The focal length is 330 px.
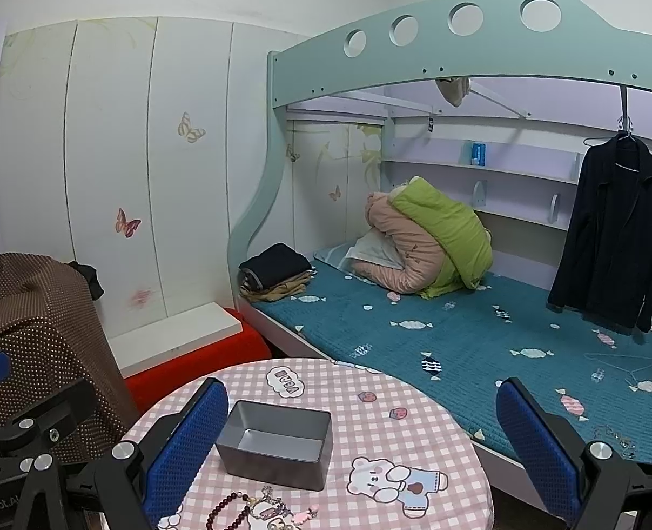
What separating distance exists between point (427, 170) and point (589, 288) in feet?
3.978

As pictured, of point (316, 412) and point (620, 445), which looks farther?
point (620, 445)

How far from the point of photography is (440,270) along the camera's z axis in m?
1.512

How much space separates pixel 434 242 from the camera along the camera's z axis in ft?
4.938

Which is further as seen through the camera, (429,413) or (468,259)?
(468,259)

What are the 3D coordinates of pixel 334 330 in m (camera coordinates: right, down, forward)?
(0.033, 0.257, 1.310)

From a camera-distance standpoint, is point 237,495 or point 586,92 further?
point 586,92

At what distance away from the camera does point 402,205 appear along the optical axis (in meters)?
1.596

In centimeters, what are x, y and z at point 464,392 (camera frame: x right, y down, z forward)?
(42.1, 39.1, 90.7)

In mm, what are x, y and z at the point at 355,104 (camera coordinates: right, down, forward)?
(162, -998, 1896)

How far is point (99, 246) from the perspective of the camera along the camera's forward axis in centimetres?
123.3

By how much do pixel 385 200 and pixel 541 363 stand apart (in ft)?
3.540

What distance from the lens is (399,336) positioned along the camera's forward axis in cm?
125.0

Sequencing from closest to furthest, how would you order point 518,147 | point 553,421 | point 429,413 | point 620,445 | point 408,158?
point 553,421 → point 429,413 → point 620,445 → point 518,147 → point 408,158

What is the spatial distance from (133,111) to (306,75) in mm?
786

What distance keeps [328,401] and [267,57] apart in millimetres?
1670

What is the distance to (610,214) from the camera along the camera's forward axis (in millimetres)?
1016

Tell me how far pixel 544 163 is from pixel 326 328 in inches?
54.71

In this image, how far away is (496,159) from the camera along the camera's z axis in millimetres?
1634

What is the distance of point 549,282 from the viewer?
1.543 m

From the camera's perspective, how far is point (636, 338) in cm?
97.8

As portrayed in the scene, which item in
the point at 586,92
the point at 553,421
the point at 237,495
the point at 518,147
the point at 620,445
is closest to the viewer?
the point at 553,421

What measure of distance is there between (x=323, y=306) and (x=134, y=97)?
1.307m
